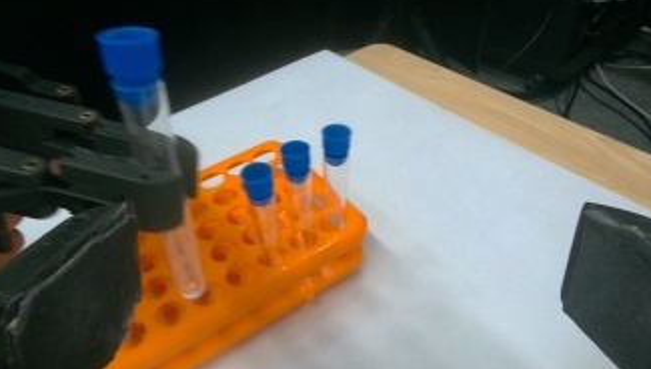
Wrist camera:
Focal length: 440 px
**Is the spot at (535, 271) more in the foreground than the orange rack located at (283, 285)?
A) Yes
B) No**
B)

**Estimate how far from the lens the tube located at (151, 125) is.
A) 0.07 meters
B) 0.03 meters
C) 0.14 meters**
C)

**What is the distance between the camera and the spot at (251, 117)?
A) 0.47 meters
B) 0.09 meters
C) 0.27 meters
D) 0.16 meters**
A)

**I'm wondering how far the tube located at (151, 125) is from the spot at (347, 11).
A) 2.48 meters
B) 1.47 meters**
B)

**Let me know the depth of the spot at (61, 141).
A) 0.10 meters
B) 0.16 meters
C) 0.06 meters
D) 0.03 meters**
B)

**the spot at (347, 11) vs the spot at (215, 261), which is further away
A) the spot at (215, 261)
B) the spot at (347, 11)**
B)

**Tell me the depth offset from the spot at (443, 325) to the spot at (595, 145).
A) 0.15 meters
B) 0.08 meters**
A)

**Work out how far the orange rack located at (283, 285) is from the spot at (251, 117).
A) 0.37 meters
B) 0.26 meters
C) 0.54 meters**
B)

